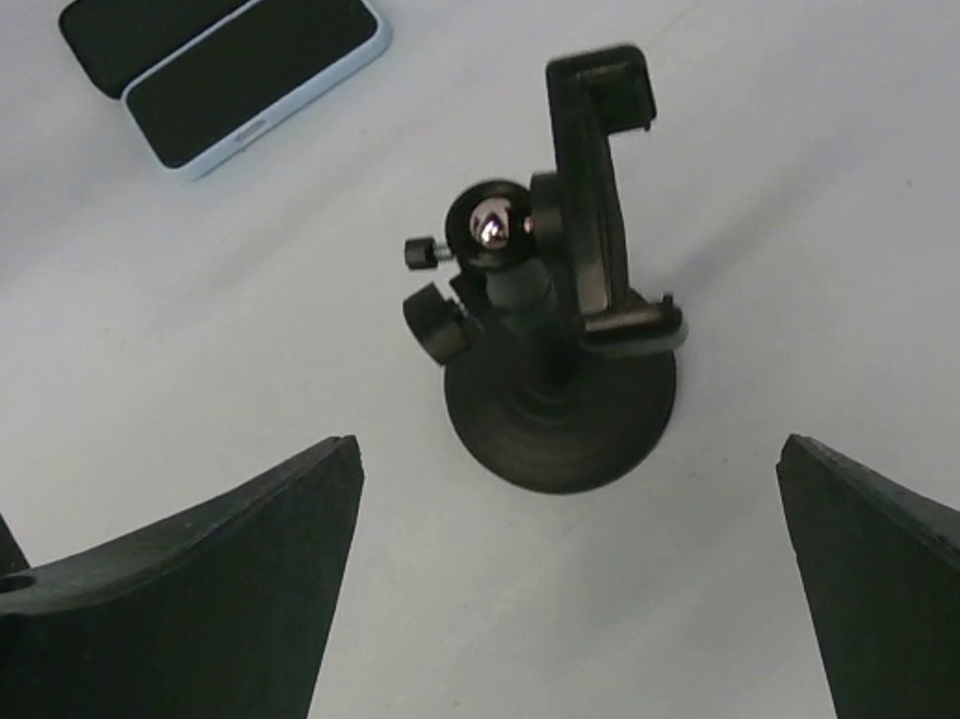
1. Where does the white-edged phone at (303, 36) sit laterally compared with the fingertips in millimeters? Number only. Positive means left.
155
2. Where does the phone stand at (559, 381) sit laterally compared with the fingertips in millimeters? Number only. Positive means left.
6
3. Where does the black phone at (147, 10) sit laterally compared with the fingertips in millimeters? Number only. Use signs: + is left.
255
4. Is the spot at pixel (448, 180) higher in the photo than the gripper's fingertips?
Yes.
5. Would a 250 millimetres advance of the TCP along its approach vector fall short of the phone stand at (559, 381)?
No.
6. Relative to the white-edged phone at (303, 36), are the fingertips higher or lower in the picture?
Lower.
